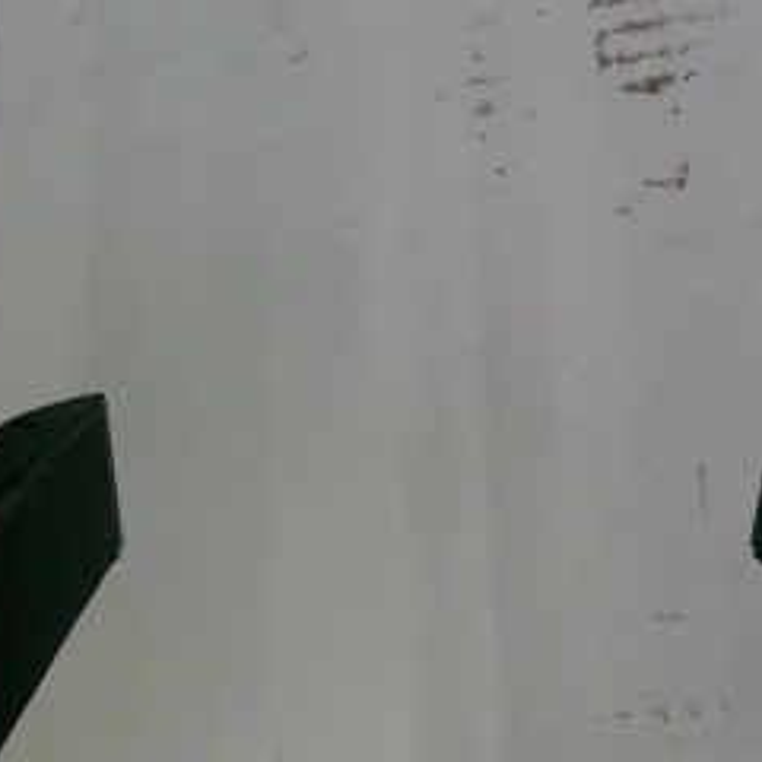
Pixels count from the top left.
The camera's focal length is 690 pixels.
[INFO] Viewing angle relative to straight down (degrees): 9°
